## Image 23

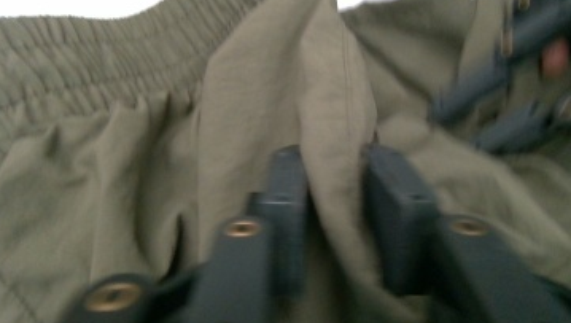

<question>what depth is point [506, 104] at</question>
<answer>Maybe 0.167 meters.</answer>
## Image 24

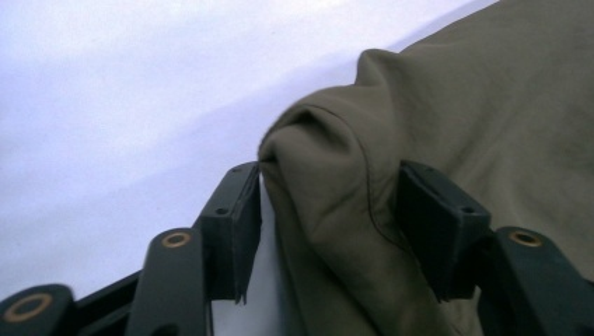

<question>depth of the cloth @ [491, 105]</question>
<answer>That's 0.141 meters.</answer>
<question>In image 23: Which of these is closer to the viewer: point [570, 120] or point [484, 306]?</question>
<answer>Point [484, 306] is closest.</answer>
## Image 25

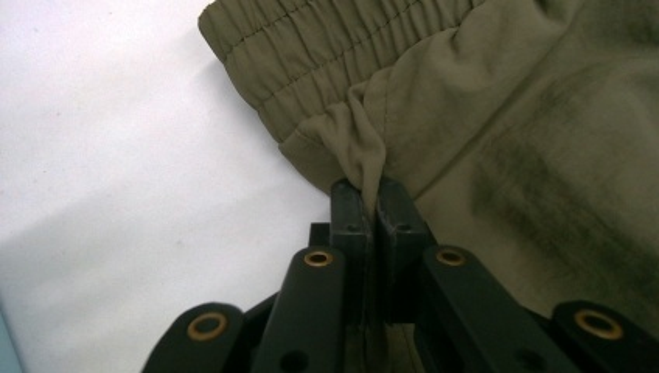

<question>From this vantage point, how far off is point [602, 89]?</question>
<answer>The depth is 0.109 meters.</answer>
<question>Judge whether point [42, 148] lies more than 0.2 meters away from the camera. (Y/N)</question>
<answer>N</answer>
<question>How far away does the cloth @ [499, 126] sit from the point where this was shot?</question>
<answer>0.108 meters from the camera.</answer>
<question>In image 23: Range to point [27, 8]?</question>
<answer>0.234 meters.</answer>
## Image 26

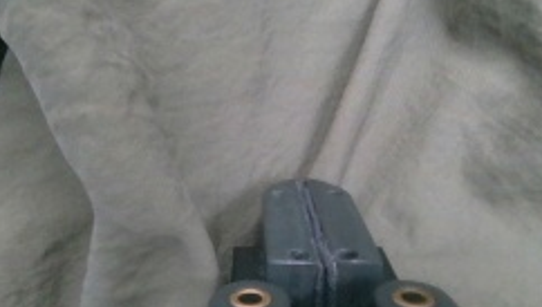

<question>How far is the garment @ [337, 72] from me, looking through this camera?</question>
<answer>0.111 meters from the camera.</answer>
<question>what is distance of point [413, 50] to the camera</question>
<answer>Somewhere near 0.120 meters.</answer>
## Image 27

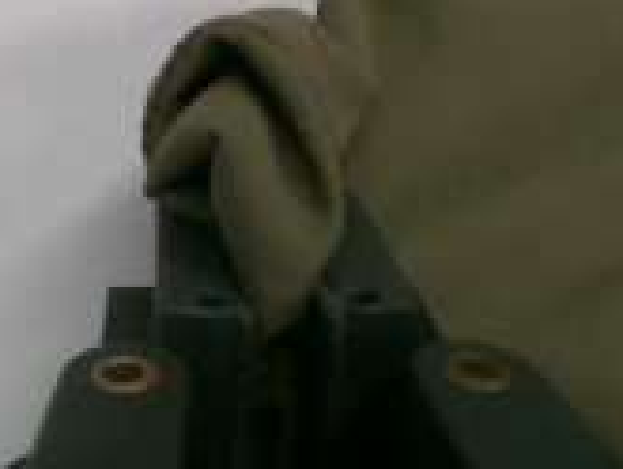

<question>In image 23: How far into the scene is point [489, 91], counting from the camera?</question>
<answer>The camera is 0.161 meters from point [489, 91].</answer>
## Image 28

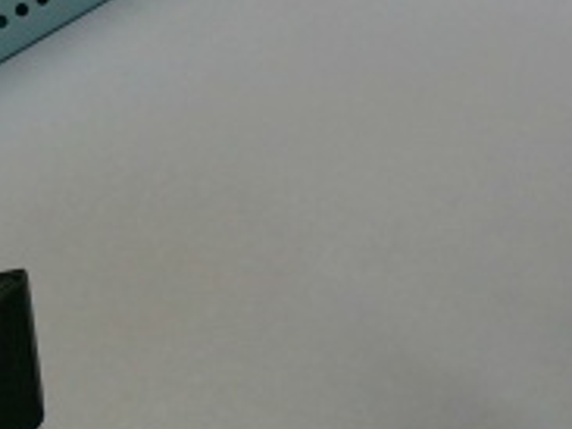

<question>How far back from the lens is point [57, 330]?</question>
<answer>Looks like 0.257 meters.</answer>
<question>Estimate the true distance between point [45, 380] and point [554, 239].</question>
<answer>They're about 0.185 meters apart.</answer>
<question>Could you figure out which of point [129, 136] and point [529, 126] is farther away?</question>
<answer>Point [129, 136], by depth.</answer>
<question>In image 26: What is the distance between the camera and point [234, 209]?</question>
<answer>Point [234, 209] sits about 0.102 meters away.</answer>
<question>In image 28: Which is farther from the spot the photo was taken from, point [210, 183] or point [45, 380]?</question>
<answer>Point [210, 183] is the farther one.</answer>
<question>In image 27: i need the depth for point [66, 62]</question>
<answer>That's 0.128 meters.</answer>
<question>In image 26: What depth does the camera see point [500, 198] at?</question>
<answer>Close to 0.109 meters.</answer>
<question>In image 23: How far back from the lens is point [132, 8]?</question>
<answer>That's 0.235 meters.</answer>
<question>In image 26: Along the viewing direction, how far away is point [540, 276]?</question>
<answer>The camera is 0.104 meters from point [540, 276].</answer>
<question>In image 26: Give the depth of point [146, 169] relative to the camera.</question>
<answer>0.094 meters or so.</answer>
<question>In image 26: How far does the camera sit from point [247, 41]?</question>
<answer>0.109 meters from the camera.</answer>
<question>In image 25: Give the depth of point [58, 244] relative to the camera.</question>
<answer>It's about 0.113 meters away.</answer>
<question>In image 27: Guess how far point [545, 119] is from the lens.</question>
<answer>It's about 0.132 meters away.</answer>
